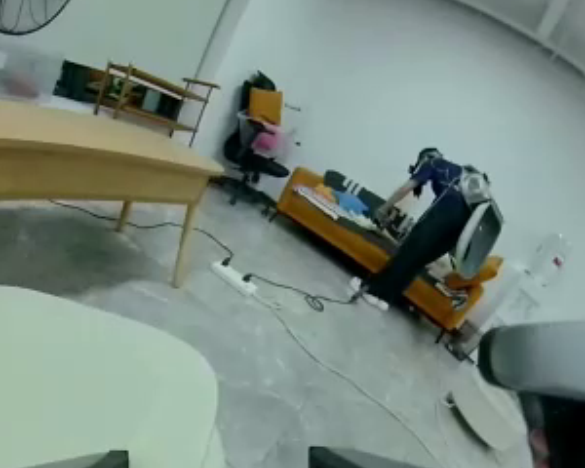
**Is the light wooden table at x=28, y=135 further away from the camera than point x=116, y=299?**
no

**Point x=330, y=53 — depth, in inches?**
115.1 inches

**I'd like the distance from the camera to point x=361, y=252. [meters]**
2.297 meters

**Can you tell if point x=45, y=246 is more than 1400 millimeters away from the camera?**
no

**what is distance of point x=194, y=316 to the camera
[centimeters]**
90.2 centimeters

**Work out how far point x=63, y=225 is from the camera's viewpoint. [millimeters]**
964 millimeters

